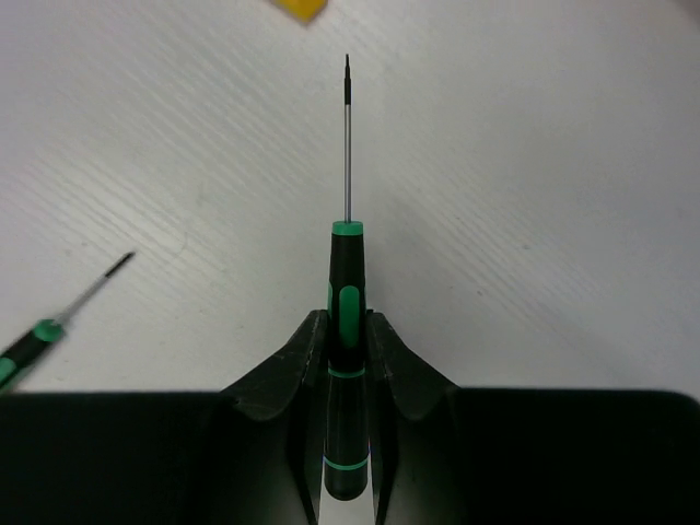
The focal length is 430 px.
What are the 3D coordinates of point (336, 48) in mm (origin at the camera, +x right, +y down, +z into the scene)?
(-3, -75, 152)

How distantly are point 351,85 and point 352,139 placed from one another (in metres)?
0.02

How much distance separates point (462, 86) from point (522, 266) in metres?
0.07

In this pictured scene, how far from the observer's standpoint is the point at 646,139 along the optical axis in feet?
0.52

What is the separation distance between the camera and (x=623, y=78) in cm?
15.3

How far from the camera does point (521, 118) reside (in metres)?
0.16

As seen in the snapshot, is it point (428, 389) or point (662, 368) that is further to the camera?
point (662, 368)

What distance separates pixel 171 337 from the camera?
0.602ft

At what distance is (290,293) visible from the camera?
6.96 inches

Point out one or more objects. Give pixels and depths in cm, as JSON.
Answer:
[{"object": "black-green screwdriver", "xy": [347, 273], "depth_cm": 13.0}]

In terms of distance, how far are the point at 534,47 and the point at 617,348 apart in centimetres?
12.6

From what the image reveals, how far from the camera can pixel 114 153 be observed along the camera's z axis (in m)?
0.16

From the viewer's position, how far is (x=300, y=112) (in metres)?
0.16

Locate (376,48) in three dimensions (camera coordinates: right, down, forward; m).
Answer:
(0.011, -0.075, 0.151)

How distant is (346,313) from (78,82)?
13.0 centimetres

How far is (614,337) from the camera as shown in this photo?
0.18 meters

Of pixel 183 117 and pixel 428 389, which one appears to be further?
pixel 183 117
